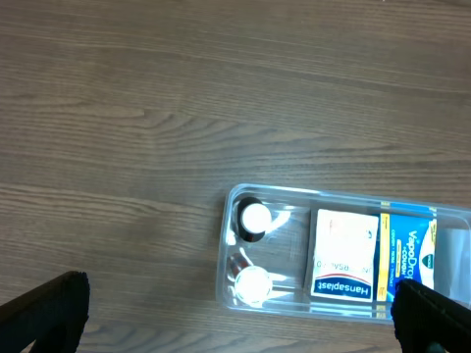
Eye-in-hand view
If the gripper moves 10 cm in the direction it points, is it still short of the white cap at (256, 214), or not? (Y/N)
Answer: Y
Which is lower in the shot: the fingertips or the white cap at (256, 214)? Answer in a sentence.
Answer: In the shot, the fingertips appear lower than the white cap at (256, 214).
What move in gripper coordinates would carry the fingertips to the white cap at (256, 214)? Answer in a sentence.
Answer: The fingertips will meet the white cap at (256, 214) after a gripper-frame move of 1.7 cm to the right, 10.1 cm down and 20.0 cm forward.
